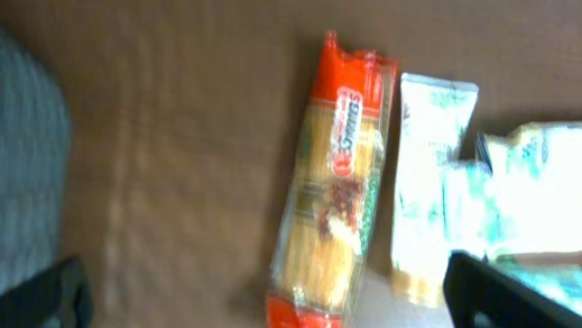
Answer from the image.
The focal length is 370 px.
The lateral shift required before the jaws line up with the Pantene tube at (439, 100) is 17.0 cm to the right.
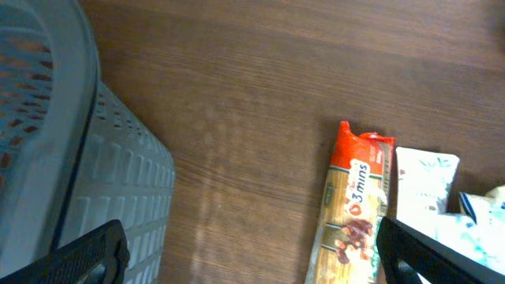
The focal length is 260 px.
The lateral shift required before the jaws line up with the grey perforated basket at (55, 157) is 6.7 cm to the left.
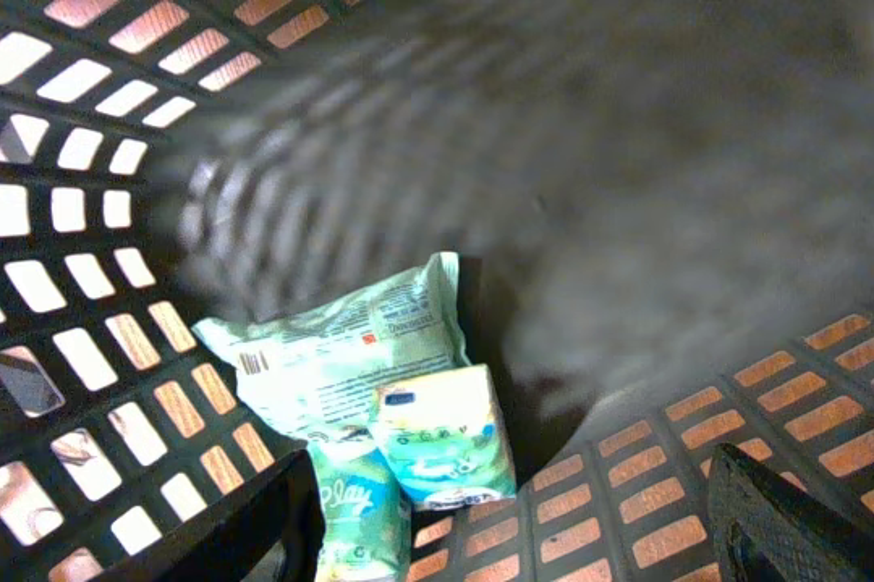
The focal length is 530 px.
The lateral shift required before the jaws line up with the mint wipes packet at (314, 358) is 9.0 cm to the left.
